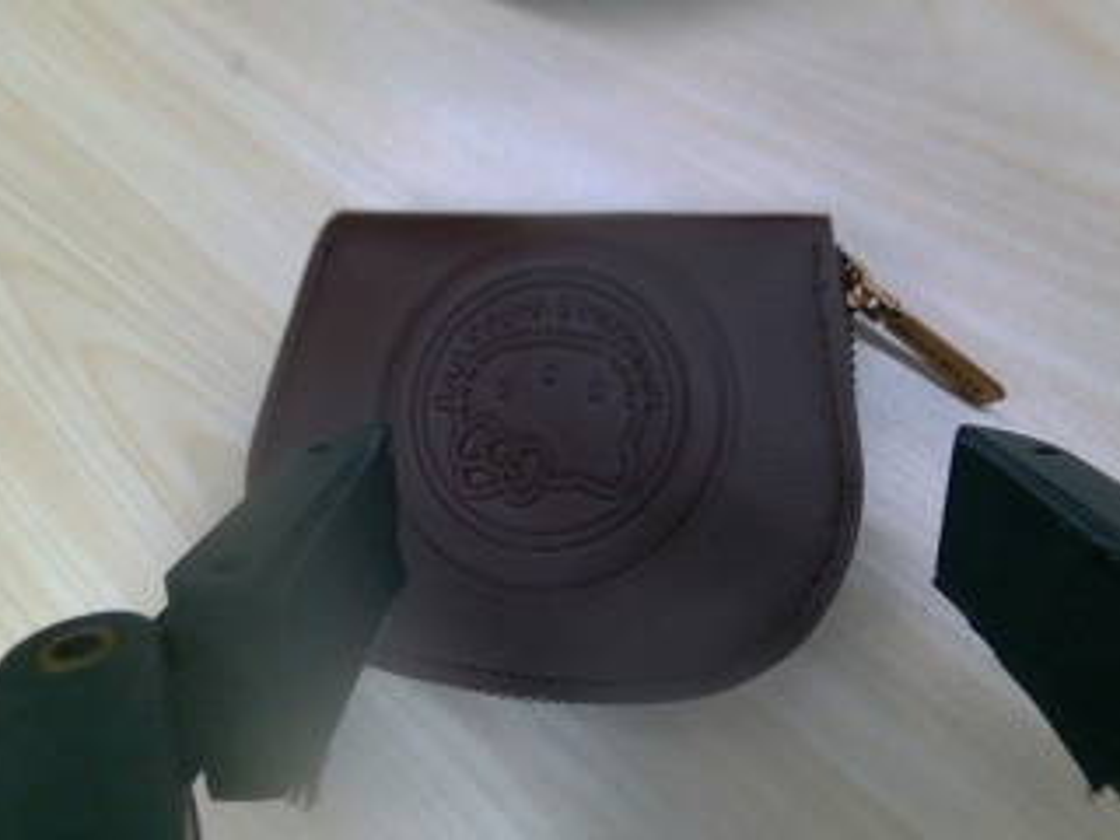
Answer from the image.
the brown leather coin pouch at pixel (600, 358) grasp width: 10.8 cm
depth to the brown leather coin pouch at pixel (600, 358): 13.1 cm
